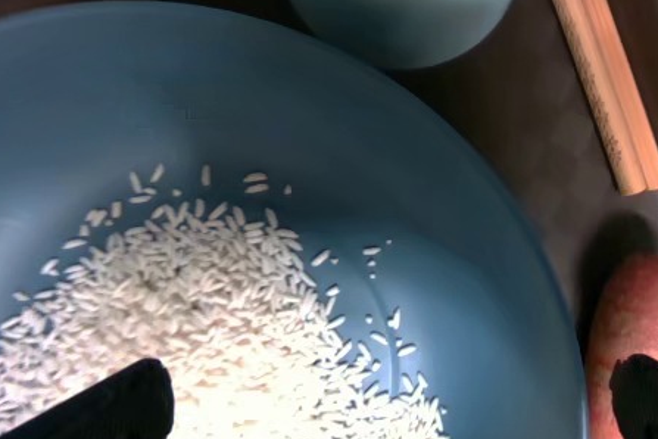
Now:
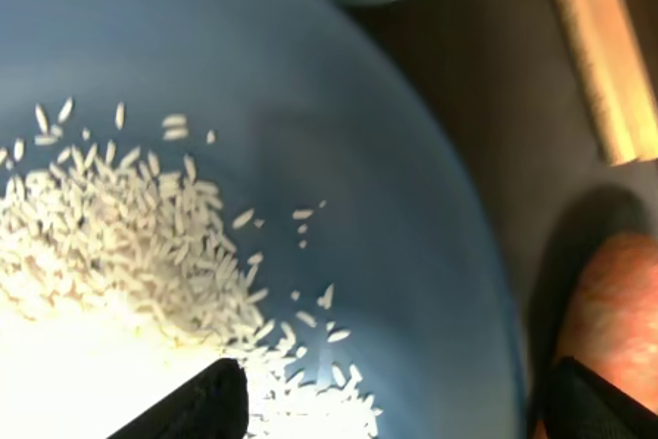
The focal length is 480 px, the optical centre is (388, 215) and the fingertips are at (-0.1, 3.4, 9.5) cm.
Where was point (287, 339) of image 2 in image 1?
[364, 357]
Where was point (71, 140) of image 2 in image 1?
[163, 200]
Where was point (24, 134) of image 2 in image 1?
[121, 198]
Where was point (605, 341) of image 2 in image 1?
[632, 343]
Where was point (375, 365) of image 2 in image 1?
[438, 372]
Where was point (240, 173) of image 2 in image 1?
[315, 219]
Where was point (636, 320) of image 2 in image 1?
[656, 325]
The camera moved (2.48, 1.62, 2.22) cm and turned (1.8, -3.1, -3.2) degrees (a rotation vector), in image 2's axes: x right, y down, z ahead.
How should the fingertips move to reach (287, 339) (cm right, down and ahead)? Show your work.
Same point in image 1: (364, 357)
Lens distortion: small
Corrected for the turn = (364, 357) rotated by (-1.8, 3.1, 3.2) degrees = (381, 372)
Disparity in x = 381 − 287 = 94 px
Pixels from centre = 381 − 388 = -7 px
Depth = (focal length × move right − pixels from centre × move ahead) / disparity = (480 × 2.48 − (-7) × 2.22) / 94 = (1190.4 − (-15.54)) / 94 = 1205.94 / 94 = 12.8 cm
Right of the camera = (x − centre x) × depth / focal length = (287 − 388) × 12.8 / 480 = -2.7 cm
Down from the camera = (y − centre y) × depth / focal length = (339 − 215) × 12.8 / 480 = 3.3 cm
Offset = (right, down, depth) − fingertips = (-2.7, 3.3, 12.8) − (-0.1, 3.4, 9.5) = (-2.6, -0.1, 3.3) cm
Is that point where the fingertips would close? no
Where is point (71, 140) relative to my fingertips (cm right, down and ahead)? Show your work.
Same point in image 1: (163, 200)
Lens distortion: small
Corrected for the turn = (163, 200) rotated by (-1.8, 3.1, 3.2) degrees = (195, 204)
Disparity in x = 195 − 71 = 124 px
Pixels from centre = 195 − 388 = -193 px
Depth = (focal length × move right − pixels from centre × move ahead) / disparity = (480 × 2.48 − (-193) × 2.22) / 124 = (1190.4 − (-428.46)) / 124 = 1618.86 / 124 = 13.1 cm
Right of the camera ≈ -8.8 cm
Down from the camera ≈ -2.1 cm
Offset = (right, down, depth) − fingertips = (-8.8, -2.1, 13.1) − (-0.1, 3.4, 9.5) = (-8.7, -5.5, 3.6) cm
Is that point where the fingertips would close? no
